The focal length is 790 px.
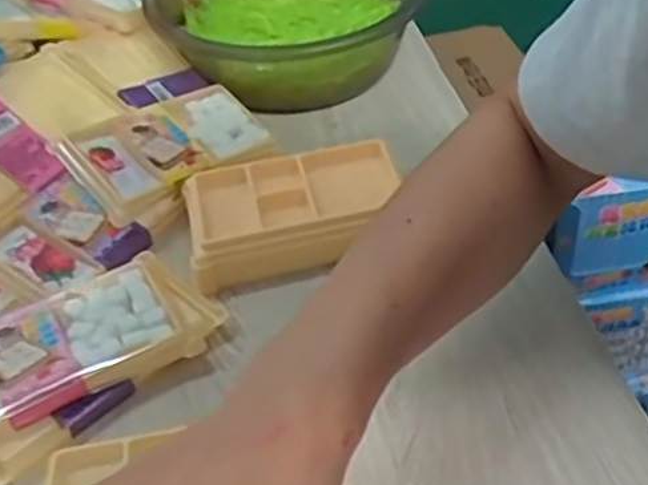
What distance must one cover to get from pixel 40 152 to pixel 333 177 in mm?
188

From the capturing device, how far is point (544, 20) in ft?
8.039

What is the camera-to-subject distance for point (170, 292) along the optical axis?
1.573ft

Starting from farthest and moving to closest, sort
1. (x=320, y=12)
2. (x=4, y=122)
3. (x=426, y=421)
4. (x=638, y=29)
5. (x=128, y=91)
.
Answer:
(x=320, y=12) → (x=128, y=91) → (x=4, y=122) → (x=426, y=421) → (x=638, y=29)

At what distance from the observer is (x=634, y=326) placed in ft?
2.629

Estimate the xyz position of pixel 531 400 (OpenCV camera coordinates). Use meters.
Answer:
(0.110, 0.084, 0.415)

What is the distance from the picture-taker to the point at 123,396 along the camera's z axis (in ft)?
1.454

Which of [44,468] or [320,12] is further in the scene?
[320,12]

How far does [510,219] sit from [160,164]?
10.31 inches

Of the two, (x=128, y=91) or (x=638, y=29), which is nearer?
(x=638, y=29)

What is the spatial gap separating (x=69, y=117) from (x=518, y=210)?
321mm

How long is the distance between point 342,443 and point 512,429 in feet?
0.490

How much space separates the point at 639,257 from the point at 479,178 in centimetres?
45.1

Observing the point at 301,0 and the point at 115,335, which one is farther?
the point at 301,0

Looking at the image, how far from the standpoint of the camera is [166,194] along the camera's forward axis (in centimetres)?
53.9

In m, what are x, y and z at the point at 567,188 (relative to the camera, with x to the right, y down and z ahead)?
(0.131, -0.029, 0.412)

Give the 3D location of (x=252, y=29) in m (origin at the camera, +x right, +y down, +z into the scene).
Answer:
(-0.059, -0.179, 0.670)

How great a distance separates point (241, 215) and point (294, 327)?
0.218m

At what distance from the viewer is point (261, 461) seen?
0.274 m

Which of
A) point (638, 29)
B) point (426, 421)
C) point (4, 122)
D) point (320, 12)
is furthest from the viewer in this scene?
point (320, 12)

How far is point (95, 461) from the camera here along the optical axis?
0.419m

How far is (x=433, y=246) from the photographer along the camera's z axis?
34.5 centimetres

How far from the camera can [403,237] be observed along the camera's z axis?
35.0cm
